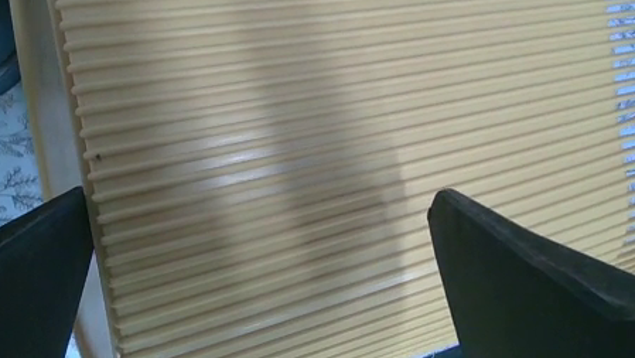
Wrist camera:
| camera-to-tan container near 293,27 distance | 15 cm. |
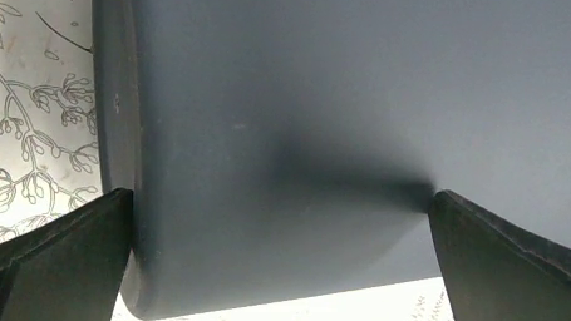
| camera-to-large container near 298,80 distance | 12 cm. |
